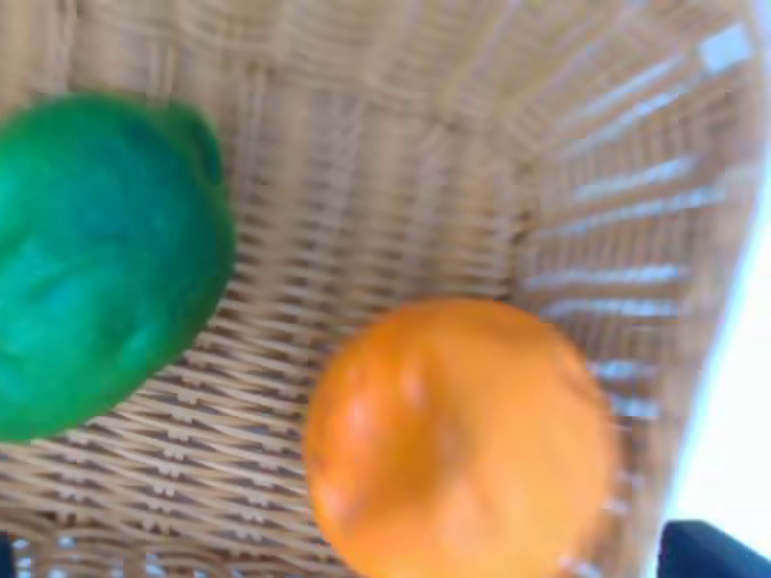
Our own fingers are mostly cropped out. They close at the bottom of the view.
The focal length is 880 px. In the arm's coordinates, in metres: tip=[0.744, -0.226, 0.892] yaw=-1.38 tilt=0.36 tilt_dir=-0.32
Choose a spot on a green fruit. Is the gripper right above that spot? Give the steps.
Green fruit: pixel (58, 263)
Spot straight below the gripper: (219, 413)
Offset right in the image ≈ -0.039 m
Offset up in the image ≈ 0.041 m
Image right, in the arm's axes = (cos(yaw), sin(yaw)) = (cos(-1.38), sin(-1.38)) = (0.190, -0.982)
Image up, in the arm's axes = (-sin(yaw), cos(yaw)) = (0.982, 0.190)
Move = offset right * image right + offset up * image up = -0.039 * (0.190, -0.982) + 0.041 * (0.982, 0.190) = (0.033, 0.046) m
New position = tip + move = (0.744, -0.226) + (0.033, 0.046) = (0.777, -0.180) m
Distance to move = sqrt(0.033^2 + 0.046^2) = 0.057 m
Lined up (within 0.02 m)? 0.057 >= 0.02, so no
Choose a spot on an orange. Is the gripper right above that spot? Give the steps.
Orange: pixel (460, 434)
Spot straight below the gripper: (219, 413)
Offset right in the image ≈ 0.047 m
Offset up in the image ≈ 0.004 m
Image right, in the arm's axes = (cos(yaw), sin(yaw)) = (cos(-1.38), sin(-1.38)) = (0.190, -0.982)
Image up, in the arm's axes = (-sin(yaw), cos(yaw)) = (0.982, 0.190)
Move = offset right * image right + offset up * image up = 0.047 * (0.190, -0.982) + 0.004 * (0.982, 0.190) = (0.013, -0.045) m
New position = tip + move = (0.744, -0.226) + (0.013, -0.045) = (0.757, -0.271) m
Distance to move = sqrt(0.013^2 + (-0.045)^2) = 0.047 m
Lined up (within 0.02 m)? 0.047 >= 0.02, so no
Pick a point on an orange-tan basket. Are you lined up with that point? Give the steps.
Orange-tan basket: pixel (554, 158)
Spot straight below the gripper: (219, 413)
Offset right in the image ≈ 0.093 m
Offset up in the image ≈ 0.073 m
Image right, in the arm's axes = (cos(yaw), sin(yaw)) = (cos(-1.38), sin(-1.38)) = (0.190, -0.982)
Image up, in the arm's axes = (-sin(yaw), cos(yaw)) = (0.982, 0.190)
Move = offset right * image right + offset up * image up = 0.093 * (0.190, -0.982) + 0.073 * (0.982, 0.190) = (0.089, -0.077) m
New position = tip + move = (0.744, -0.226) + (0.089, -0.077) = (0.833, -0.303) m
Distance to move = sqrt(0.089^2 + (-0.077)^2) = 0.118 m
Lined up (within 0.02 m)? 0.118 >= 0.02, so no
